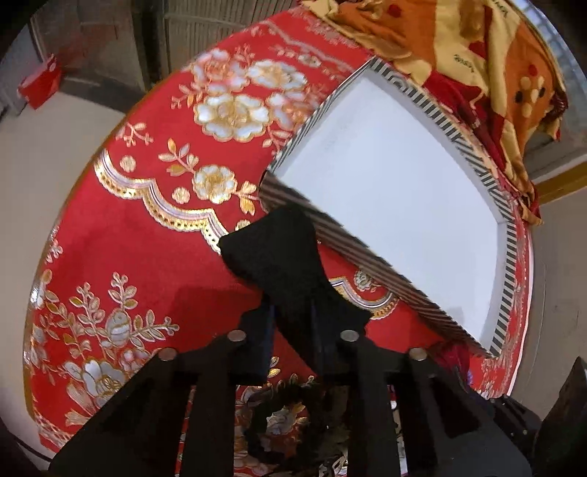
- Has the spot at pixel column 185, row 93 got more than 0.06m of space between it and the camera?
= Yes.
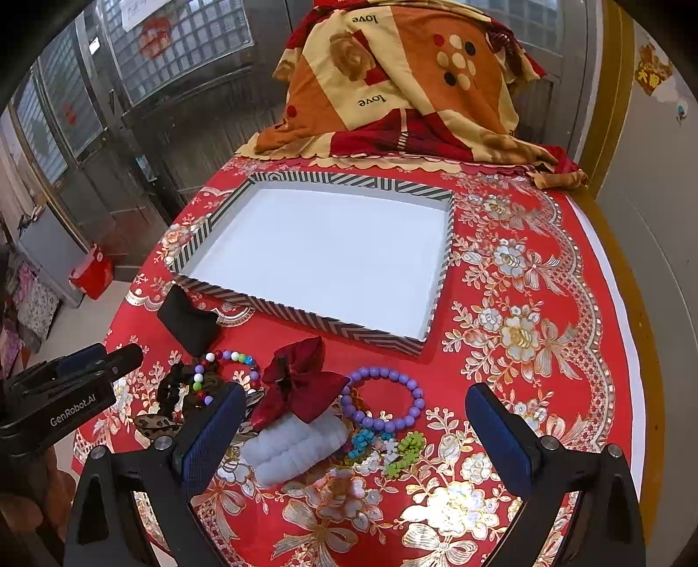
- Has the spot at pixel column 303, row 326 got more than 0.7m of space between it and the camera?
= No.
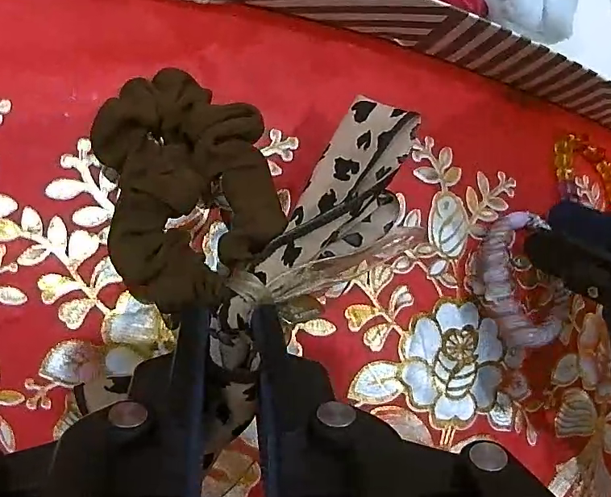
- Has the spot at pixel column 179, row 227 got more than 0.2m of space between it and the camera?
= No.
